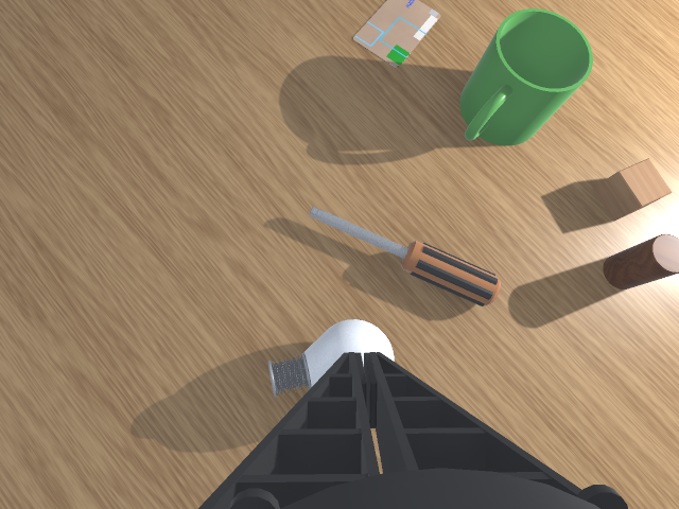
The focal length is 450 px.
Prompt: how far away is the card near (397,30) from the camera in this shot
I need it in inches. Write numbers in words.
Response: eighteen inches

Prompt: How much distance separates the camera from the block near (631,189)? I need it in inches. Write numbers in words.
Response: fifteen inches

Prompt: Of the two, pixel (599,202) and the cylinder near (643,262), which is closest to the camera?
Response: the cylinder near (643,262)

Prompt: Please tell me the depth of the mug near (537,60) as seen from the camera. I need it in inches. Write numbers in words.
Response: sixteen inches

Prompt: closer to camera: the bulb near (328,353) or the screwdriver near (428,263)?
Response: the bulb

Prompt: Quick sanity check: pixel (630,449) more than 22 inches out from the camera?
Response: no

Prompt: Report the depth value at pixel (243,13). I need it in inches. Write numbers in words.
Response: seventeen inches

Prompt: Can you tell if pixel (16,155) is closer to the camera than pixel (154,504)?
Response: no

